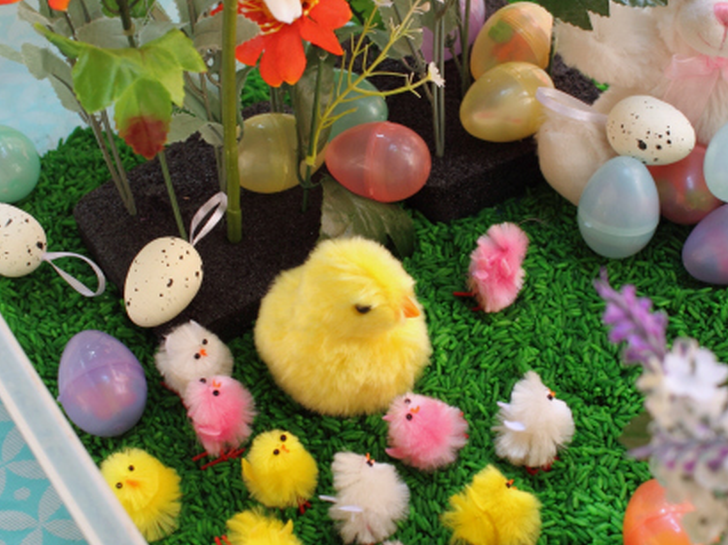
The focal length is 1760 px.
1. Could you estimate how far the orange plastic egg at (663, 544) is from the camera?
[A] 30.0 inches [B] 18.3 inches
[A] 30.0 inches
2. How much distance separates the camera from the pink plastic egg at (379, 160)?
[A] 50.5 inches [B] 16.7 inches [C] 24.1 inches [D] 34.9 inches
[D] 34.9 inches
3. depth of the white toy bunny
[A] 33.9 inches [B] 3.7 inches [C] 16.2 inches [D] 7.8 inches
[A] 33.9 inches
